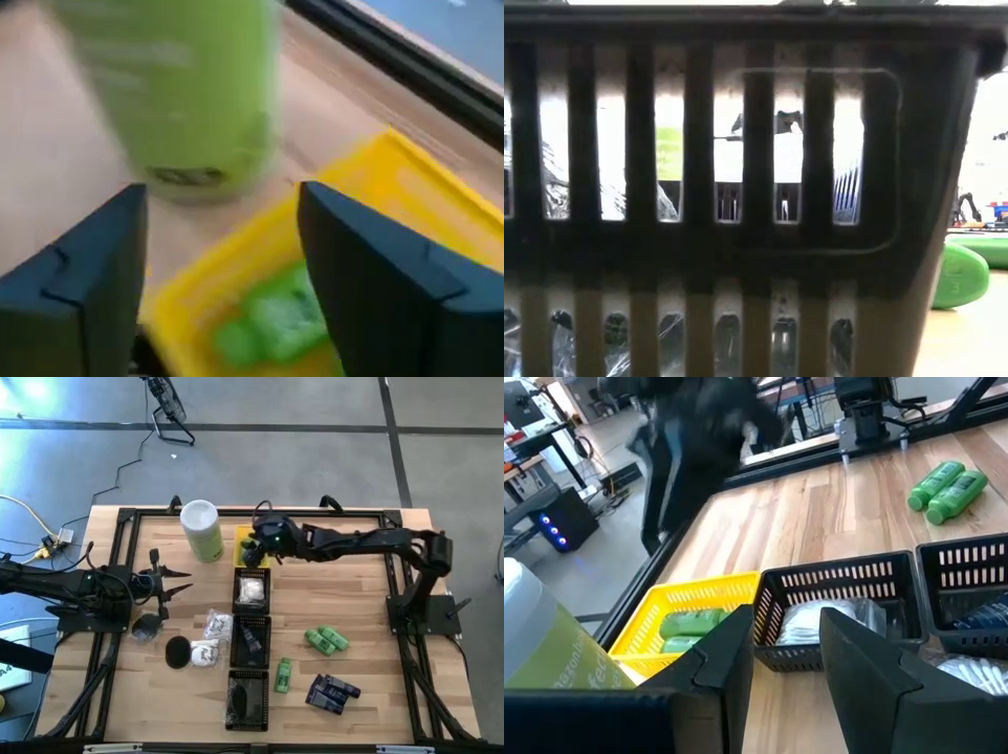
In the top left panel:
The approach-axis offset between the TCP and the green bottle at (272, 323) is 0.061 m.
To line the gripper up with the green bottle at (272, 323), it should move 0.025 m to the right and 0.094 m down.
